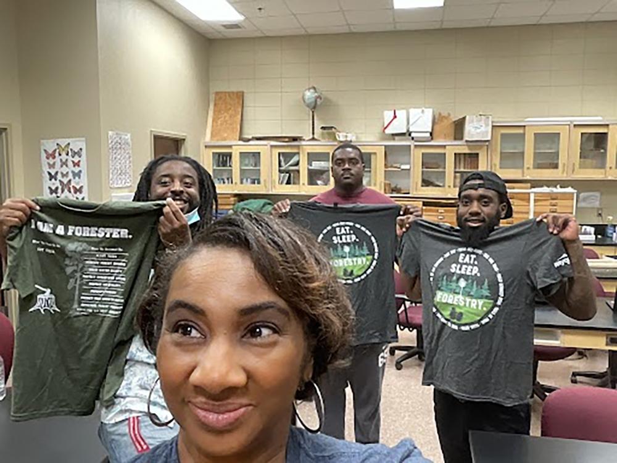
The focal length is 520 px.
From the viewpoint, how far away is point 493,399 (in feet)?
6.35

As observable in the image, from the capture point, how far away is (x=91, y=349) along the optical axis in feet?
5.56

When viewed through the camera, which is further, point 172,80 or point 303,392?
point 172,80

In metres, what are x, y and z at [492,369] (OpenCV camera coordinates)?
(0.69, 0.51, 1.95)

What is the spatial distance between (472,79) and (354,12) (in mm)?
1606

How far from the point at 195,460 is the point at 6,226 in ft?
4.19

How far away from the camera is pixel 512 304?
195 centimetres

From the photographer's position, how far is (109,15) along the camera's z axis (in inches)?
167

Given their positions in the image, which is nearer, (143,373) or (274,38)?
(143,373)

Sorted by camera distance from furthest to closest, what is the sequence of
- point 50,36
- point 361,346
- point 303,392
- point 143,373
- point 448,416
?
1. point 50,36
2. point 361,346
3. point 448,416
4. point 143,373
5. point 303,392

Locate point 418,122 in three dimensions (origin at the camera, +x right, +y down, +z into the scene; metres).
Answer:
(1.19, -1.19, 5.72)

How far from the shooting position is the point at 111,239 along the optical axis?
175cm

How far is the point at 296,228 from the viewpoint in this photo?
0.97 m

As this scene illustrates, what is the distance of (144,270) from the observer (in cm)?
173

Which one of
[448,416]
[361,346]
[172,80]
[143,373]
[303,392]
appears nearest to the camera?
[303,392]

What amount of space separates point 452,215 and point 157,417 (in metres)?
4.71

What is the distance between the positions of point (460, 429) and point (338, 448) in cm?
134

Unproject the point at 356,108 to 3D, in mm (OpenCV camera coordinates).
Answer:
(572, -1453, 6188)

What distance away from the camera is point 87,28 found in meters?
4.13

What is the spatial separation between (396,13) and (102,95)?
119 inches

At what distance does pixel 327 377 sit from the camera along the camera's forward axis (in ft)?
3.32

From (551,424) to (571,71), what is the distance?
5.08 metres

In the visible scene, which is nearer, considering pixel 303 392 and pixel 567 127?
pixel 303 392
